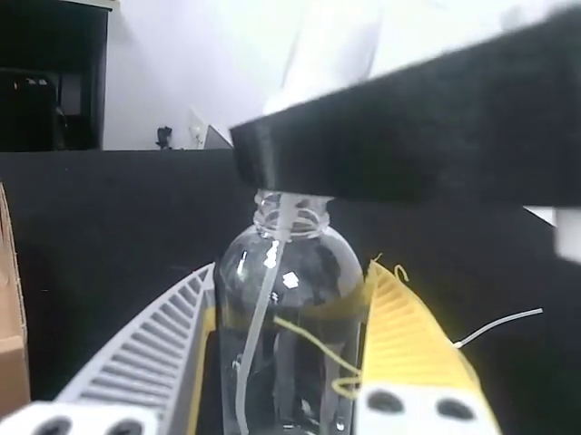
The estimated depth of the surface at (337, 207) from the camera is 53.6 cm.
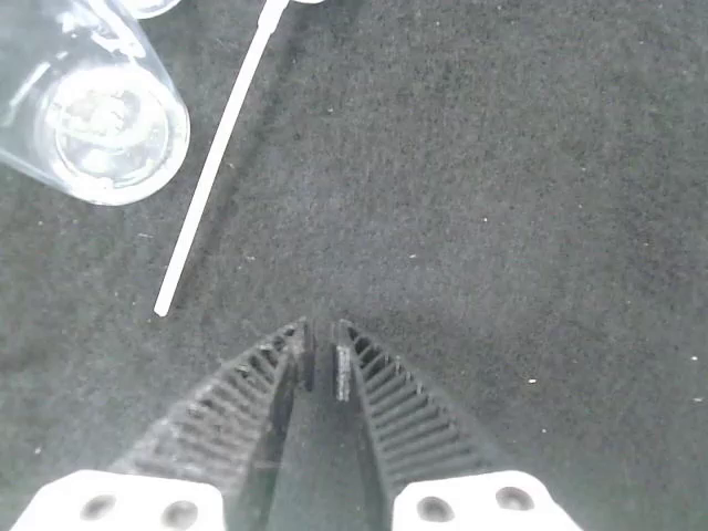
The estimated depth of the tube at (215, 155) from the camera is 15.1 cm.
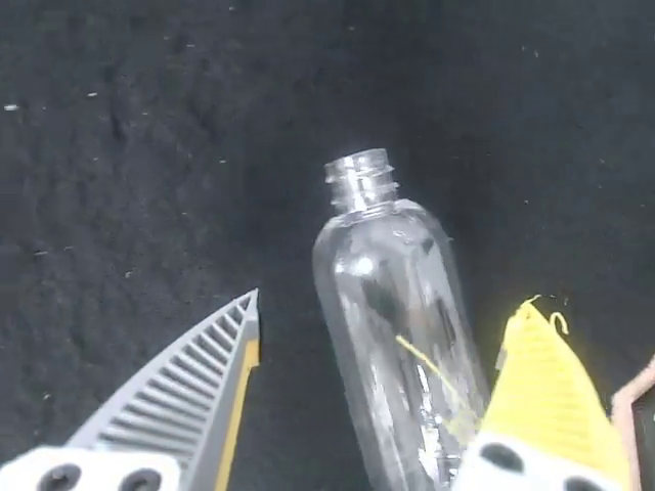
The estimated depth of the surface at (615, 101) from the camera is 17.2 cm.
